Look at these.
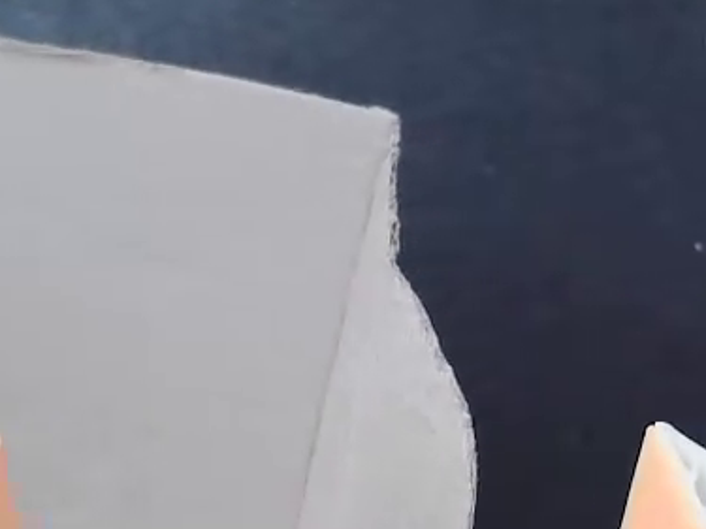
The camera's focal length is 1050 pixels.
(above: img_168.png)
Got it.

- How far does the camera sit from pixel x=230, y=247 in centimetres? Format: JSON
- {"answer_cm": 19.5}
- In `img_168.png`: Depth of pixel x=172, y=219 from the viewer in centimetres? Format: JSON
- {"answer_cm": 19.9}
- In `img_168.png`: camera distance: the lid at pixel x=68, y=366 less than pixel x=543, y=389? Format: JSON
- {"answer": true}
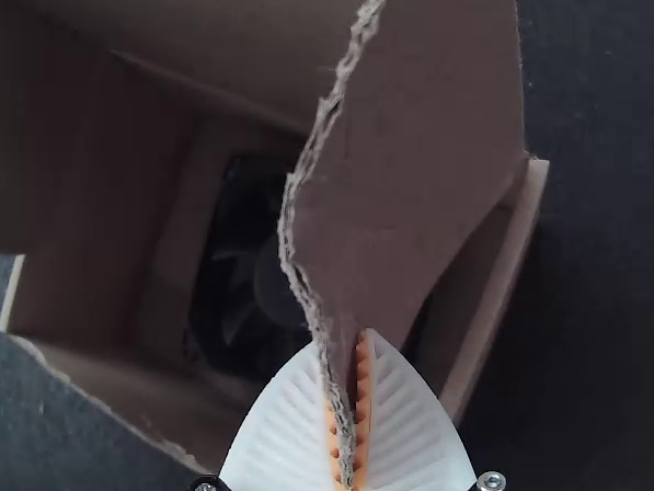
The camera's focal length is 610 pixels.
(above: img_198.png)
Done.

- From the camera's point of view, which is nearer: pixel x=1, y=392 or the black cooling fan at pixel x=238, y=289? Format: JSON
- {"answer": "black cooling fan at pixel x=238, y=289"}
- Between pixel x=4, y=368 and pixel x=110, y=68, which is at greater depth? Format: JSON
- {"answer": "pixel x=4, y=368"}
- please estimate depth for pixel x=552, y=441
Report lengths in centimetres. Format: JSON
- {"answer_cm": 22.5}
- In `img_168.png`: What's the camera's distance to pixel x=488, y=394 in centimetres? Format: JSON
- {"answer_cm": 30.6}
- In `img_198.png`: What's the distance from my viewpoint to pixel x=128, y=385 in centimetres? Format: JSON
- {"answer_cm": 22.4}
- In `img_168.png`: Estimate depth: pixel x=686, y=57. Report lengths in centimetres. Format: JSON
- {"answer_cm": 32.5}
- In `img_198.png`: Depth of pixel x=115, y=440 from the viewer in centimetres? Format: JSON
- {"answer_cm": 28.8}
